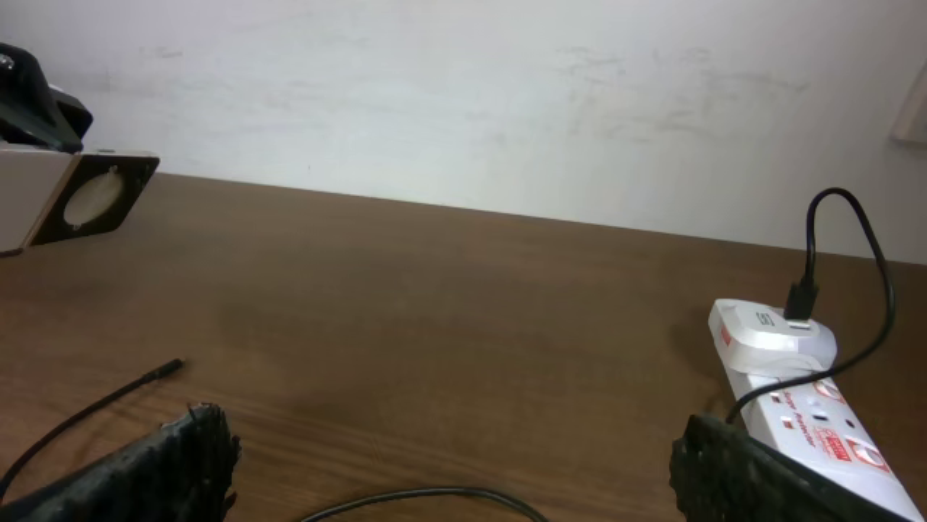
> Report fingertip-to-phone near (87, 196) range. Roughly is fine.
The straight-line distance between the gripper tips and the phone near (87, 196) is 13 inches.
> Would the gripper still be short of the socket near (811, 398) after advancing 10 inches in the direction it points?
no
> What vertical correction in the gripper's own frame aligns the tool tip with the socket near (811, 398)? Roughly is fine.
For the arm to point straight at the socket near (811, 398), its up/down shift in the gripper's frame is 6 inches down.
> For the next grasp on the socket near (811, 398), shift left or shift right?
With respect to the fingers, the socket near (811, 398) is located on the right.
